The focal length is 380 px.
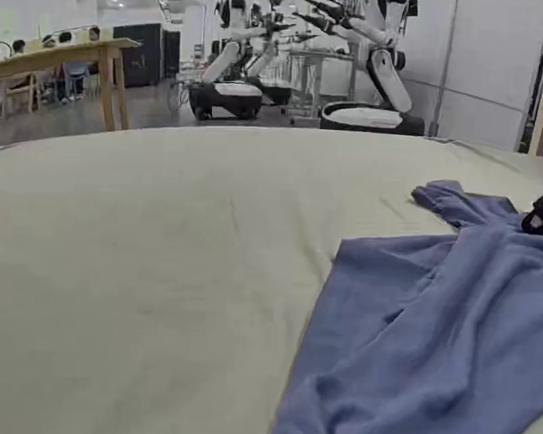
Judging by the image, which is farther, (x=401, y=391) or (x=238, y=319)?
(x=238, y=319)

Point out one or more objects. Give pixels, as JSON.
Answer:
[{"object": "shirt", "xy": [472, 339]}]

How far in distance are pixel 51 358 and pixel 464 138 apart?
3.418 metres

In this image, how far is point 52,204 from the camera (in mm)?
481

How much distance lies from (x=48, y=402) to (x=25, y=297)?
0.131 m

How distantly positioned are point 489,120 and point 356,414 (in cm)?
320.9

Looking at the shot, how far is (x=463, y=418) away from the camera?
15.6cm

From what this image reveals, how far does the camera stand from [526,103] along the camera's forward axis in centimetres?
234.4

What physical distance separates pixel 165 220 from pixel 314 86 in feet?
13.794

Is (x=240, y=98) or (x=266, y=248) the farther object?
(x=240, y=98)

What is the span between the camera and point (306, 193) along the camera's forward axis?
522 millimetres

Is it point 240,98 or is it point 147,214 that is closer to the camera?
point 147,214

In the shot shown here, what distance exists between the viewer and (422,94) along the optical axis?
137.97 inches

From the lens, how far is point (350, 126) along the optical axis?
8.148ft

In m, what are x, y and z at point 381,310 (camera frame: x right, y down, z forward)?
(0.081, 0.067, 0.265)

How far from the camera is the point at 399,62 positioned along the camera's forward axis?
2.508 meters

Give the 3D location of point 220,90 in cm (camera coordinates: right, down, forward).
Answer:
(-48.9, -121.5, 355.7)

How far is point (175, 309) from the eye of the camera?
270 millimetres
